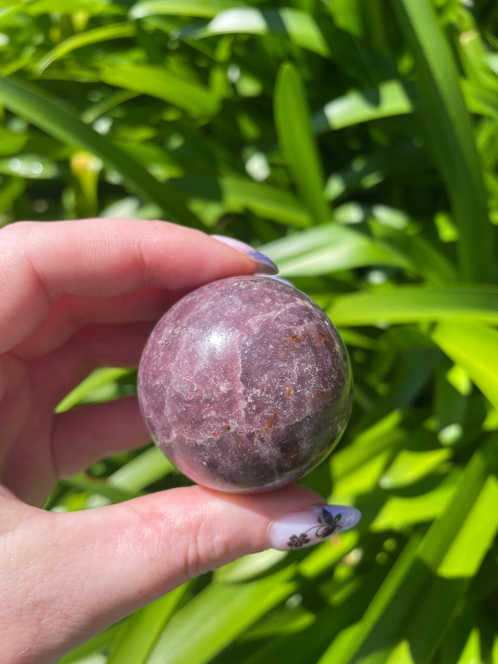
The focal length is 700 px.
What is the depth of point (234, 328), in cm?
17.2
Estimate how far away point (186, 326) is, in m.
0.178
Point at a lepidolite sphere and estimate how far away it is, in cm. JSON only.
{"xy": [244, 384], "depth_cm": 16.8}
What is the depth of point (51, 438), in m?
0.234
